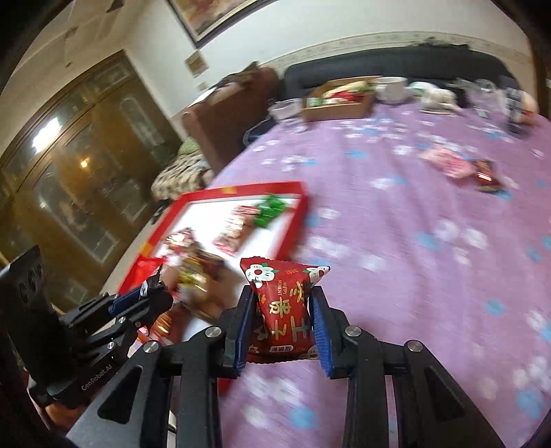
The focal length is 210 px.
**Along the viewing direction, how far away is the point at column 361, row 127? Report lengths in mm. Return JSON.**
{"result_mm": 365}

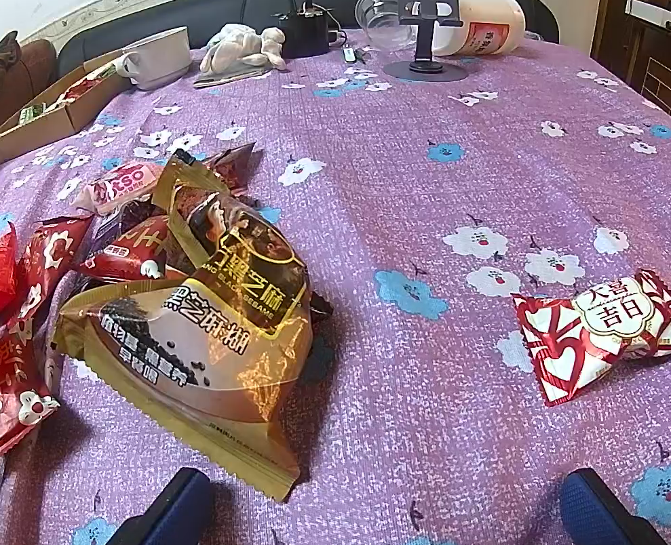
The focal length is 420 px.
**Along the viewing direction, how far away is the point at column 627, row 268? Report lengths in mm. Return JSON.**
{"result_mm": 151}

